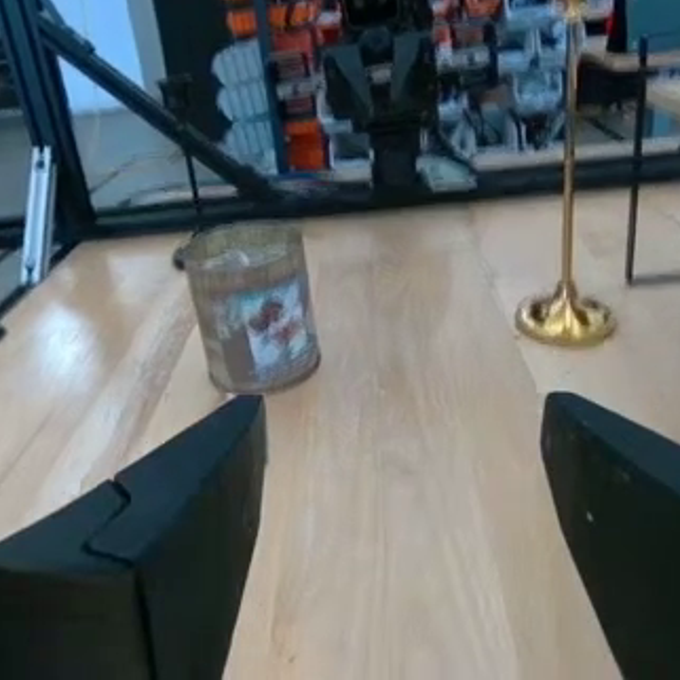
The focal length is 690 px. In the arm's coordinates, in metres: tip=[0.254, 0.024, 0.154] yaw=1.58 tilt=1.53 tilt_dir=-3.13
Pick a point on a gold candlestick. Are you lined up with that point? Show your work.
Gold candlestick: at (567, 319)
Where the gripper would land if lowered vertically: below the picture
Gap right in the picture ≈ 0.126 m
Gap up in the picture ≈ 0.330 m
Picture right, in the arm's axes = (cos(yaw), sin(yaw)) = (cos(1.58), sin(1.58)) = (-0.009, 1.000)
Picture up, in the arm's axes = (-sin(yaw), cos(yaw)) = (-1.000, -0.009)
Move = gap right × picture right + gap up × picture up = 0.126 × (-0.009, 1.000) + 0.330 × (-1.000, -0.009) = (-0.331, 0.123) m
New position = tip + move = (0.254, 0.024) + (-0.331, 0.123) = (-0.077, 0.147) m
Length of the move = √((-0.331)² + 0.123²) = 0.353 m
Lined up (within 0.02 m)? 0.353 ≥ 0.02, so no
